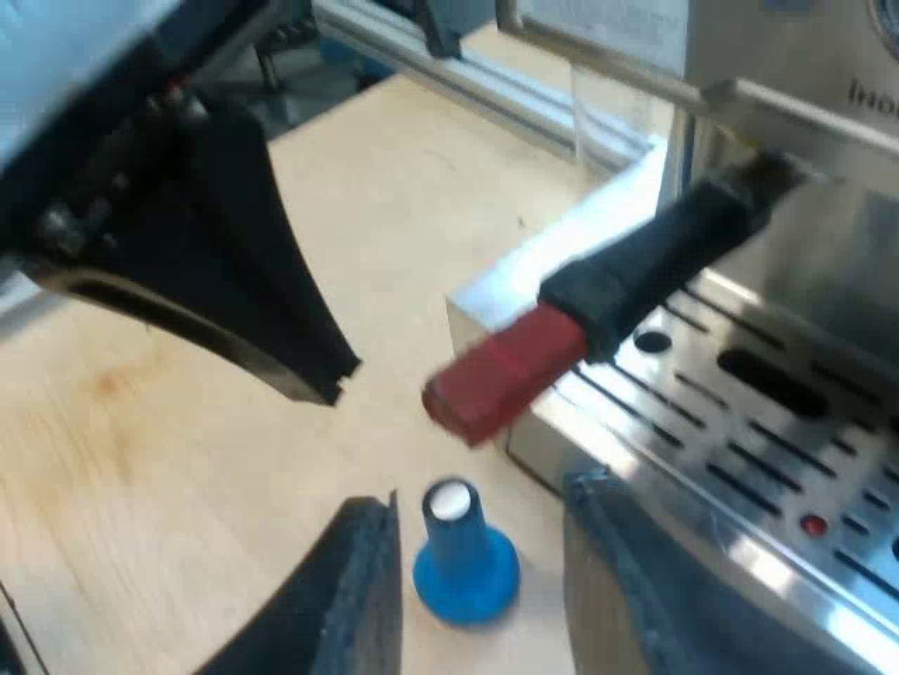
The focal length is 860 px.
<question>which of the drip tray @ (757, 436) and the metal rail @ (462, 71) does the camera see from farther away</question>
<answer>metal rail</answer>
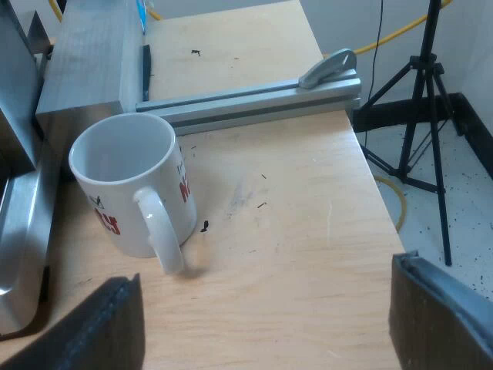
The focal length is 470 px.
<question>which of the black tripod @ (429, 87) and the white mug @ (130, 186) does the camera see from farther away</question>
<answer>black tripod</answer>
